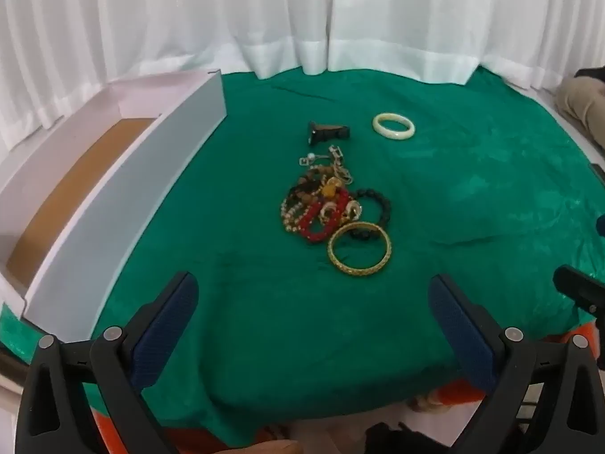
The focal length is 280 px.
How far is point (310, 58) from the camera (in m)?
0.644
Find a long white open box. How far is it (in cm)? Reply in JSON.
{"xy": [104, 186], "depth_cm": 22.9}
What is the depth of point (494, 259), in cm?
27.1
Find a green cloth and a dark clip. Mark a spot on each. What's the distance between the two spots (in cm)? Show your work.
Green cloth: pixel (469, 212), depth: about 31.7 cm
Dark clip: pixel (327, 132), depth: about 43.5 cm
Difference across the image: about 21.9 cm
Depth difference = 43.5 - 31.7 = 11.8 cm
Total distance = sqrt(difference across the image^2 + depth difference^2) = sqrt(21.9^2 + 11.8^2) = 24.9 cm
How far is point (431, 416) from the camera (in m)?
0.567
